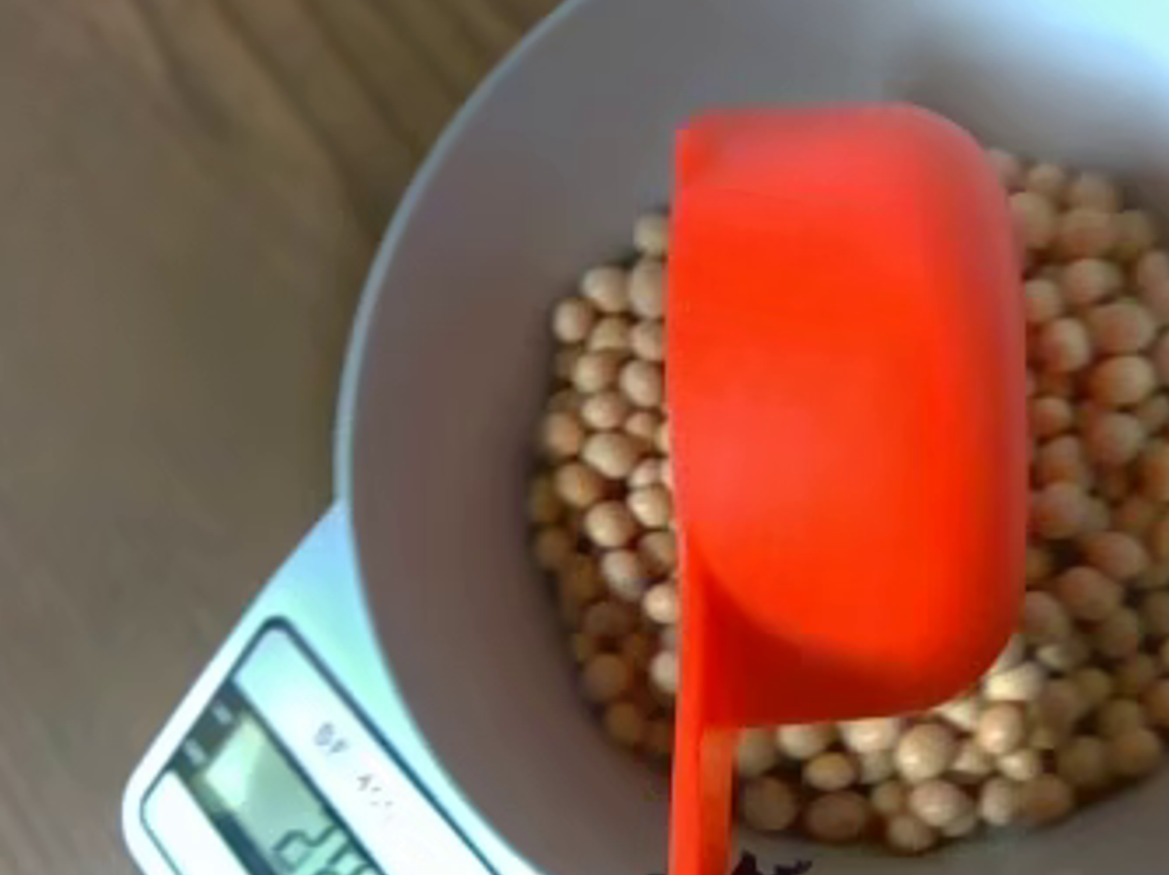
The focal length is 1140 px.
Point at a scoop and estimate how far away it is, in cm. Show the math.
Position in the image: (841, 264)
Edges: (680, 547), (1023, 547)
Size in pixels = 1023 − 680 = 343 px
Actual size ≈ 3.1 cm
Distance from the camera = focal length × actual size ÷ size in pixels = 1140 × 3.1 ÷ 343 = 10.3 cm
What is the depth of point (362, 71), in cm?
24.8
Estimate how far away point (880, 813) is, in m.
0.15
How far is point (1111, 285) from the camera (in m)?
0.14
